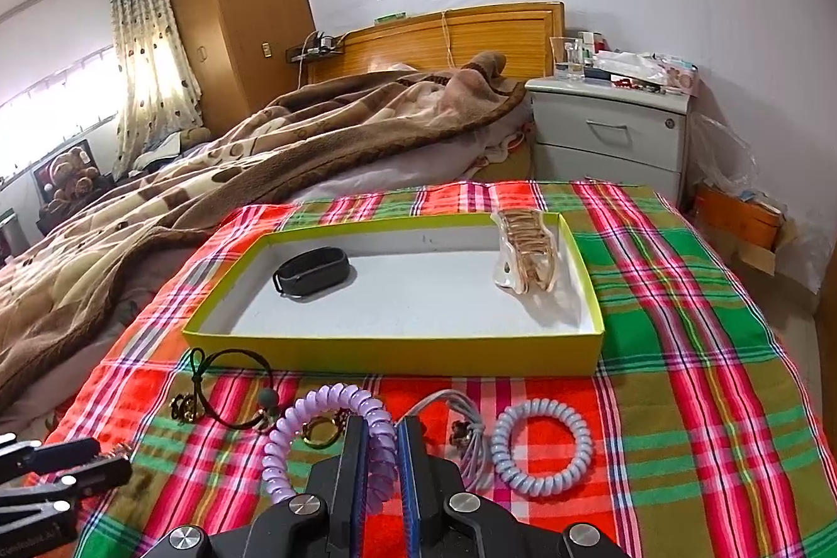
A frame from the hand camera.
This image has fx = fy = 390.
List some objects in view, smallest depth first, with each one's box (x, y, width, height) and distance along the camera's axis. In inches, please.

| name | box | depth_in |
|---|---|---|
| beige hair claw clip | [492, 208, 66, 87] | 8.9 |
| black hair tie | [171, 347, 108, 84] | 9.1 |
| yellow and white box | [183, 213, 421, 163] | 11.2 |
| black wristband | [272, 247, 79, 51] | 12.0 |
| grey nightstand | [526, 78, 164, 126] | 27.4 |
| teddy bear | [44, 147, 56, 64] | 61.8 |

